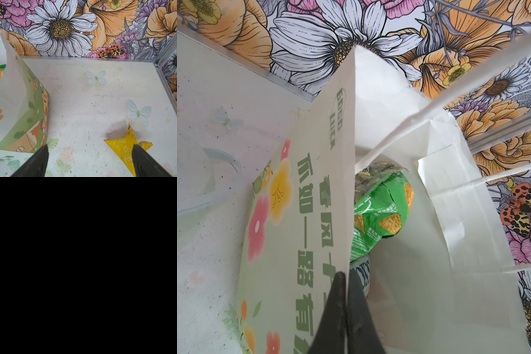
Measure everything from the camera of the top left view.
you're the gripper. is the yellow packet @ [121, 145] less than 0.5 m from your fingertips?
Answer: Yep
